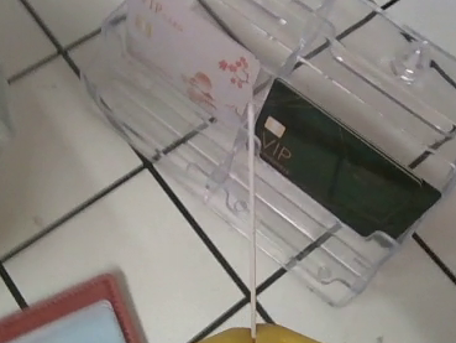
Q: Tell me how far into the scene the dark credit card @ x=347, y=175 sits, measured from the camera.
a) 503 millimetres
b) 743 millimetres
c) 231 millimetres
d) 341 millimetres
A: c)
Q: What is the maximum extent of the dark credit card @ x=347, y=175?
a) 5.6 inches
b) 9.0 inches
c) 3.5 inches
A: c)
